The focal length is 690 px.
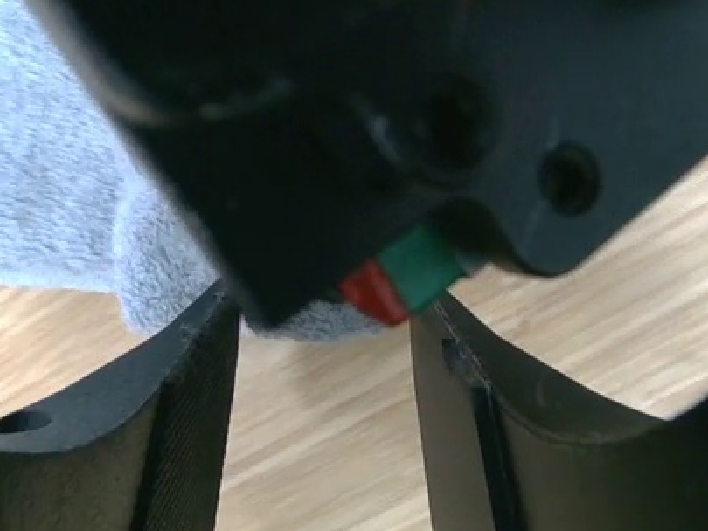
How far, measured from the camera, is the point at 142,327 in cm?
15.0

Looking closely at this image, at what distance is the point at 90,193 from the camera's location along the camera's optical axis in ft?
0.507

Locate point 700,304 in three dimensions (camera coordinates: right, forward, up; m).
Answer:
(0.077, 0.153, -0.009)

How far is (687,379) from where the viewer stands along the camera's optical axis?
15.6 cm

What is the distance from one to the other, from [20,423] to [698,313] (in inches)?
5.40

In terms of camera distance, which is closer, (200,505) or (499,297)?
(200,505)

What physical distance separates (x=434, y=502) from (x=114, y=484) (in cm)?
7.5

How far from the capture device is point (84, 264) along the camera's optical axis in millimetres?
158

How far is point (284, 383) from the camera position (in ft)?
0.570

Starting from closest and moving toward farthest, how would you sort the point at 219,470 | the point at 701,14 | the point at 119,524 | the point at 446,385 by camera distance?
the point at 701,14 < the point at 119,524 < the point at 446,385 < the point at 219,470

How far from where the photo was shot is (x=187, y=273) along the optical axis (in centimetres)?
14.8

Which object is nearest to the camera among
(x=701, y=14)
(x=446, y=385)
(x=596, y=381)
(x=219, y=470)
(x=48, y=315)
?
(x=701, y=14)

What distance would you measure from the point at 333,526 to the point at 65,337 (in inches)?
3.36

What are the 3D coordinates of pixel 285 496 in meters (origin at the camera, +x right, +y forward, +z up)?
(-0.017, 0.178, -0.059)

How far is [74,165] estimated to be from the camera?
15.4cm

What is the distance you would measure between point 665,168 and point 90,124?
14.0 centimetres

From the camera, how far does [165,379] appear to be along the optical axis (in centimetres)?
9.2

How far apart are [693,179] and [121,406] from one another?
12.7cm

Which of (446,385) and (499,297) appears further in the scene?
(499,297)

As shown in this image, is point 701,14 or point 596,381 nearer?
point 701,14

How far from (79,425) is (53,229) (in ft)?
0.306

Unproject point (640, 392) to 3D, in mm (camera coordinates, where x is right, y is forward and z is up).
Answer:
(65, 158, -29)

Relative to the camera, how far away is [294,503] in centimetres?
17.8
